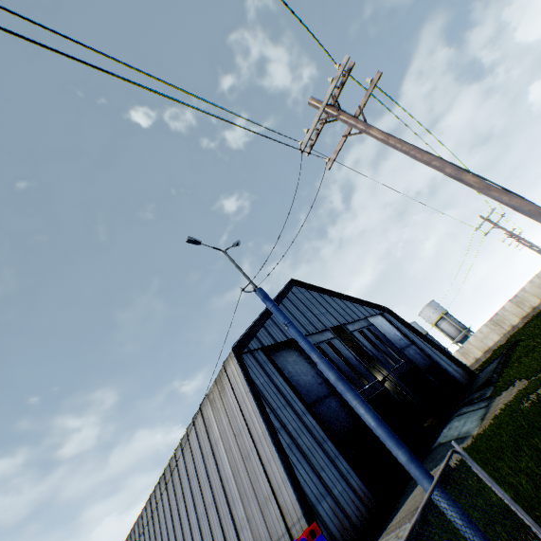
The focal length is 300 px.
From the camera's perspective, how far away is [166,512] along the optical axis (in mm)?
22743

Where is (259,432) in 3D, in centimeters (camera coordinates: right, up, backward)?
(-55, -815, -1490)

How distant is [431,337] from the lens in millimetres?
59755

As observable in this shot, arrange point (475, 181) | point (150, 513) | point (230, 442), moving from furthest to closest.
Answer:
point (150, 513), point (230, 442), point (475, 181)

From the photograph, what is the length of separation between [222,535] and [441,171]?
67.5ft

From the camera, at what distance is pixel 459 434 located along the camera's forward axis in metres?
17.5

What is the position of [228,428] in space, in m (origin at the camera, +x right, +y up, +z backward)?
(-2.37, -9.14, -17.16)

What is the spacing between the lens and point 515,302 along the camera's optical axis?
4364cm

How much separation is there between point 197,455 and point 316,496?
9907 millimetres

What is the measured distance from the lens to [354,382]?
2078cm

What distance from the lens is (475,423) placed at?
17965 millimetres

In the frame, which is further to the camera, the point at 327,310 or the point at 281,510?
the point at 327,310

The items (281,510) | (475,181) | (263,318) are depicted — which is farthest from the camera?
(263,318)

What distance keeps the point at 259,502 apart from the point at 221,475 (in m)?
3.83

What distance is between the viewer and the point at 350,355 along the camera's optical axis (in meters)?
23.3

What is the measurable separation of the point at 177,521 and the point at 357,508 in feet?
48.3

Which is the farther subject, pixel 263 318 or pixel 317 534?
pixel 263 318

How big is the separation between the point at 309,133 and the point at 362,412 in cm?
692

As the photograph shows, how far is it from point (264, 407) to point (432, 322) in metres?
51.6

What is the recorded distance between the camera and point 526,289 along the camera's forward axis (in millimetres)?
42814

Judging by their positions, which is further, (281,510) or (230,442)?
(230,442)

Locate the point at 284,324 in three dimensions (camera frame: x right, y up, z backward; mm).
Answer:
(380, -1424, -7803)

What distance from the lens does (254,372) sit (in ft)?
57.6
